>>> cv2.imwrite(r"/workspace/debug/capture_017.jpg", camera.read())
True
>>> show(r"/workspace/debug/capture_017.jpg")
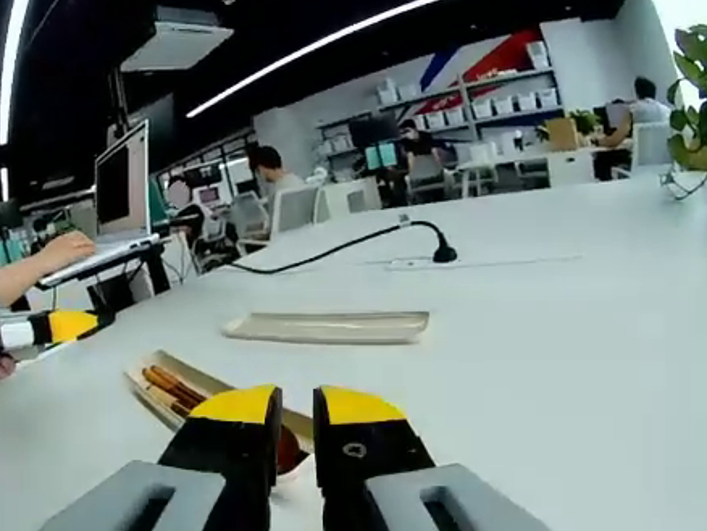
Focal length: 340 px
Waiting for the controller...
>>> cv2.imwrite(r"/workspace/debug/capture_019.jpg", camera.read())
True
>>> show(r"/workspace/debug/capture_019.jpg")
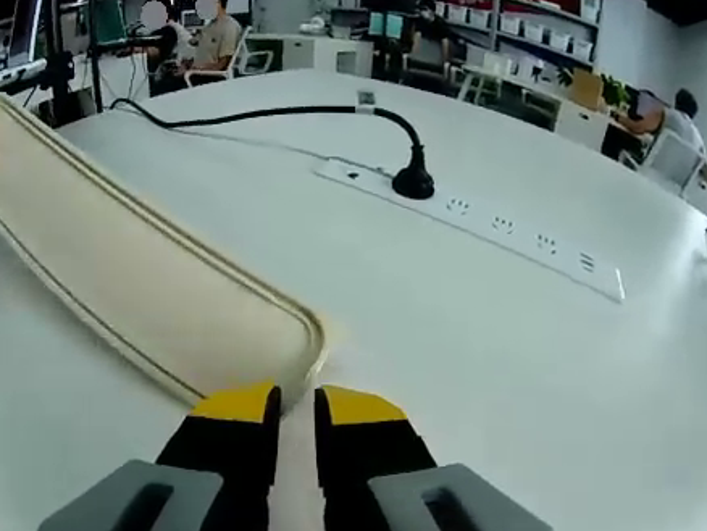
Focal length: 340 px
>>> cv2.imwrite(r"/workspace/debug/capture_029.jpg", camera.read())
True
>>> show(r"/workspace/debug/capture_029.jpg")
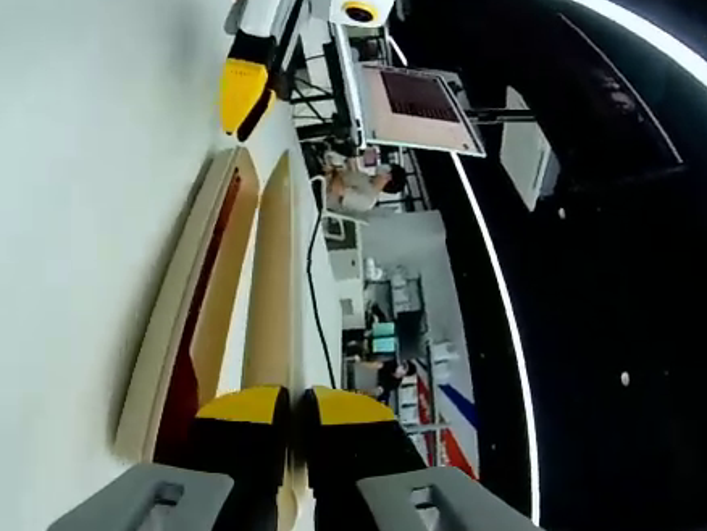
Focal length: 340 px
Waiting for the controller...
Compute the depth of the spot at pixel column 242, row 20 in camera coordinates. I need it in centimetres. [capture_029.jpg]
The depth is 16.4 centimeters.
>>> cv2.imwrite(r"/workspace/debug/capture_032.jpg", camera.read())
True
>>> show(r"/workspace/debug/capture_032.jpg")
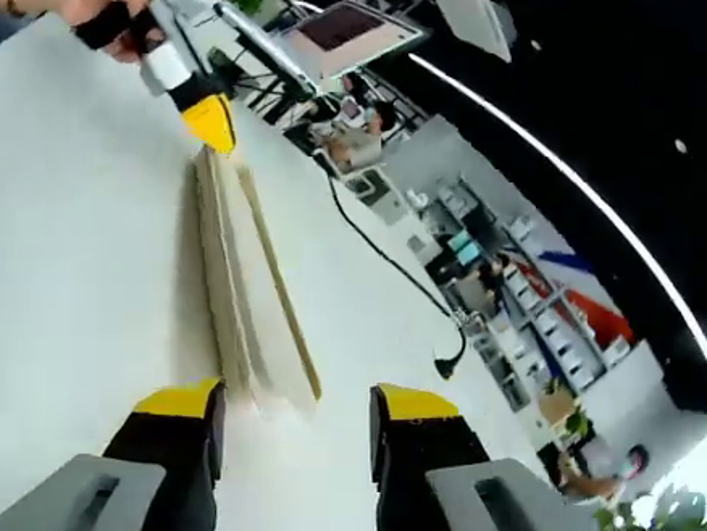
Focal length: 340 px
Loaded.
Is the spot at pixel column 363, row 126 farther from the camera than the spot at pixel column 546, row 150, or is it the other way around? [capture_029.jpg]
The spot at pixel column 546, row 150 is the farther one.
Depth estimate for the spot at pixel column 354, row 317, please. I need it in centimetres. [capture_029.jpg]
The depth is 396.4 centimeters.
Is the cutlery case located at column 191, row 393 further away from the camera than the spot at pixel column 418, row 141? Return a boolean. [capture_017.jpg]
False
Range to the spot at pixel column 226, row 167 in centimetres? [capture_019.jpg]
28.7 centimeters or so.
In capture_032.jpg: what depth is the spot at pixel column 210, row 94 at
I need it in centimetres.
Its depth is about 20.6 centimeters.
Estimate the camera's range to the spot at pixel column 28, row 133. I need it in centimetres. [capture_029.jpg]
The spot at pixel column 28, row 133 sits about 7.1 centimeters away.
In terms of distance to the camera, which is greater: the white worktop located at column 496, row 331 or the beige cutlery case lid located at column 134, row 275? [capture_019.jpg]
Looks like the white worktop.
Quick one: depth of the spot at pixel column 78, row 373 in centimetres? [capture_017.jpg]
Roughly 30.4 centimeters.
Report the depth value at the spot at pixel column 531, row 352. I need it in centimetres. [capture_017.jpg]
23.4 centimeters or so.
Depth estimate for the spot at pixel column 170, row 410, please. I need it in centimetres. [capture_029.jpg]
Close to 13.6 centimeters.
